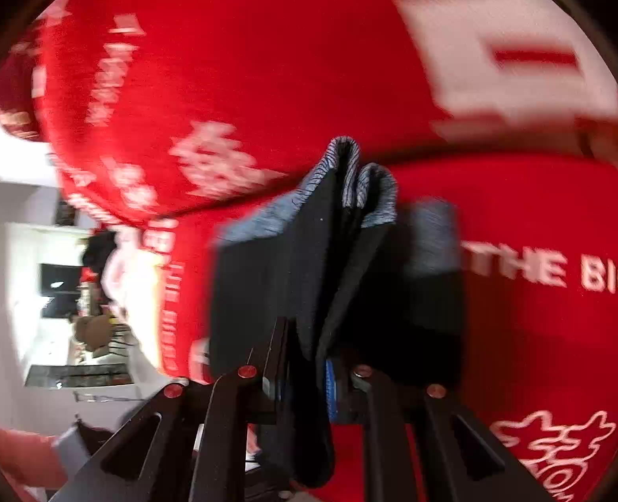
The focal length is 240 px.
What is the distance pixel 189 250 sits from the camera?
0.49m

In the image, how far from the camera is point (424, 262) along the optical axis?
157 millimetres

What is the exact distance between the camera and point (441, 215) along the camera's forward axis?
0.507ft

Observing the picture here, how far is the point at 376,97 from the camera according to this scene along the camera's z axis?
165mm

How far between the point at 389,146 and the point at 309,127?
0.262ft

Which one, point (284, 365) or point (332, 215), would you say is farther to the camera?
point (332, 215)

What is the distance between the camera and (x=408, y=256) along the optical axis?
0.535ft

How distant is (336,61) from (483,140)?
0.14m

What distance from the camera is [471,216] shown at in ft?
0.56

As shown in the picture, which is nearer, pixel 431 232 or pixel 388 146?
pixel 431 232

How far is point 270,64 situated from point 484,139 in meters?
0.19

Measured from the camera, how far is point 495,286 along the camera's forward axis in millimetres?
147

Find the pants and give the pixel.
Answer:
(292,270)

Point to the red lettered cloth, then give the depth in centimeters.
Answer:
[269,72], 16.6 centimeters

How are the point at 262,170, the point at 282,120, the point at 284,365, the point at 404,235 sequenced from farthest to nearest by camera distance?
the point at 262,170, the point at 282,120, the point at 404,235, the point at 284,365

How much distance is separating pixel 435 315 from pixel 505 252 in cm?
8.1

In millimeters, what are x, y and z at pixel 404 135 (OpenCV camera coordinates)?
(87, -106, 191)

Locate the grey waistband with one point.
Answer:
[348, 171]

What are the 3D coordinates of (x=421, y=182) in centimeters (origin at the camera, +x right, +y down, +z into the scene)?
(10.3, -6.3, 20.2)

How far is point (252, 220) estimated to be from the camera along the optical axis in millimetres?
249
